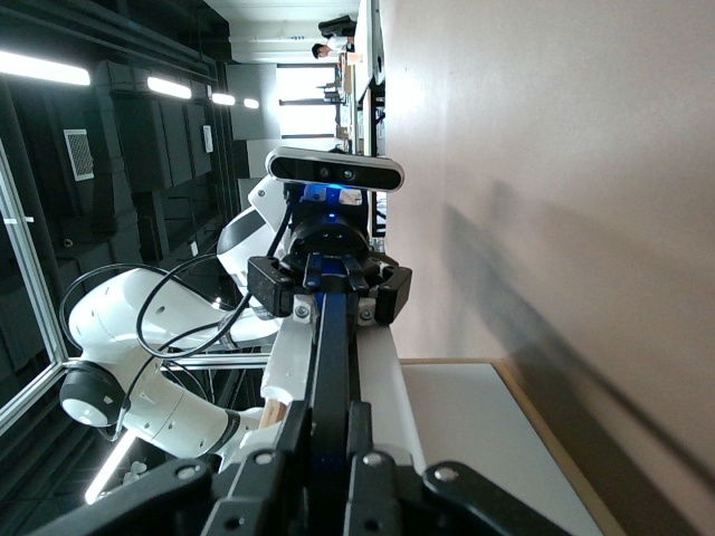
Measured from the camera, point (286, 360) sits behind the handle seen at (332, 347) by 5.0 centimetres.
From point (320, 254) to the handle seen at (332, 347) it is 13.1 centimetres.
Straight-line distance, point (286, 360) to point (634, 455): 18.9 centimetres.
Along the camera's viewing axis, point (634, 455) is 21.9 centimetres out.
